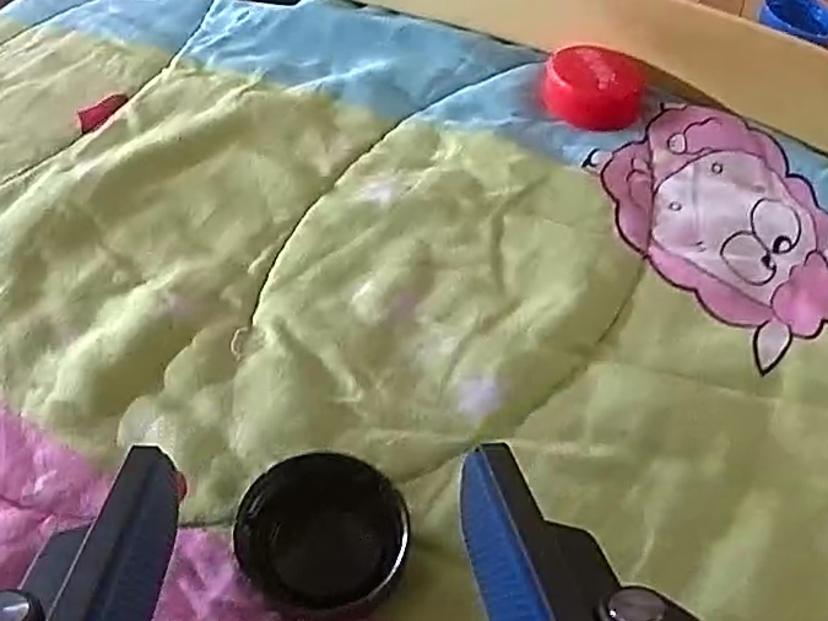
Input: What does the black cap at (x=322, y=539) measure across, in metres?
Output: 0.031 m
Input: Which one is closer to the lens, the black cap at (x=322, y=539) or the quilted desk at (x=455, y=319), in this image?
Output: the black cap
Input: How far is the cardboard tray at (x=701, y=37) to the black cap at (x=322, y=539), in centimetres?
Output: 17.3 cm
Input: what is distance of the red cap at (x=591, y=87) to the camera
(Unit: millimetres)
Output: 200 mm
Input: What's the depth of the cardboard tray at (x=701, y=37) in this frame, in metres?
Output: 0.193 m
